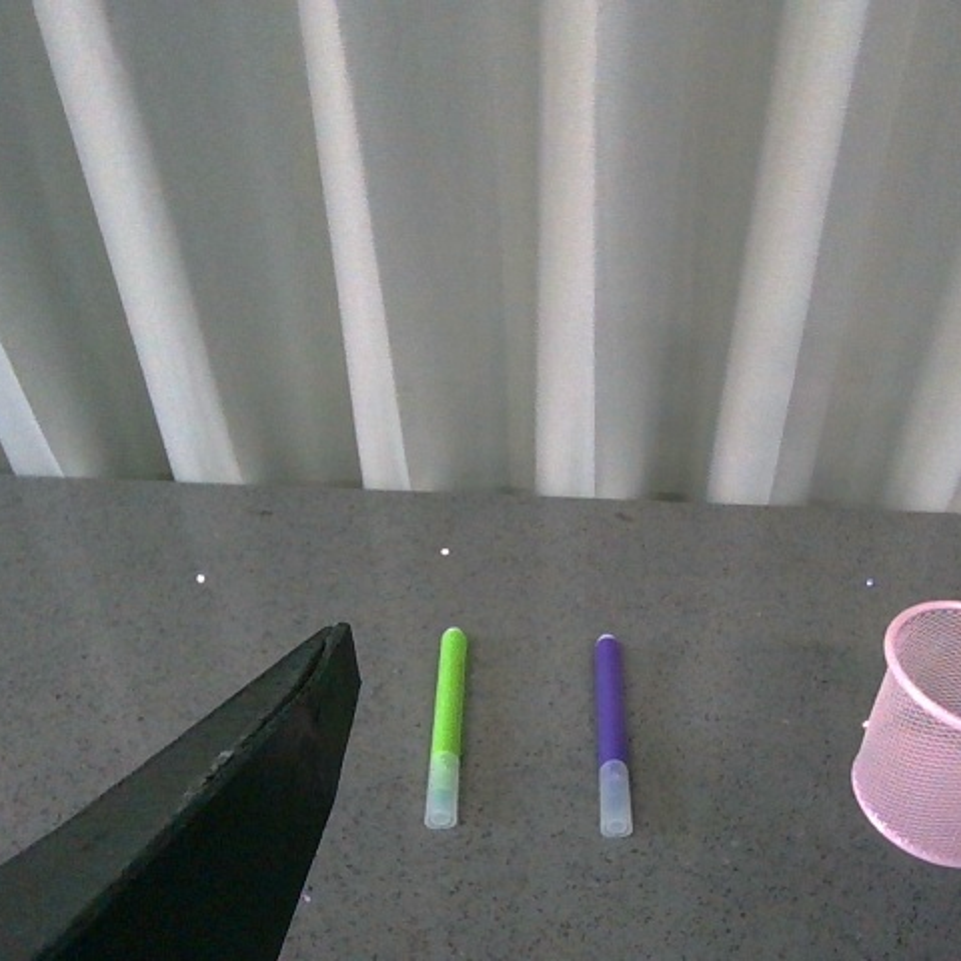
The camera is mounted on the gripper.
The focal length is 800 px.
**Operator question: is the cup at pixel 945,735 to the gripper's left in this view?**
nope

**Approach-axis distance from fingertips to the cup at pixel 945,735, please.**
Close to 16.8 centimetres.

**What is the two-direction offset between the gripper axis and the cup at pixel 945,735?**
It's 14.4 centimetres right and 19.4 centimetres down.

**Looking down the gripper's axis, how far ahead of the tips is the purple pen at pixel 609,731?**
Roughly 23.7 centimetres.

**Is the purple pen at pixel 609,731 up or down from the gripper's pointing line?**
Move down.

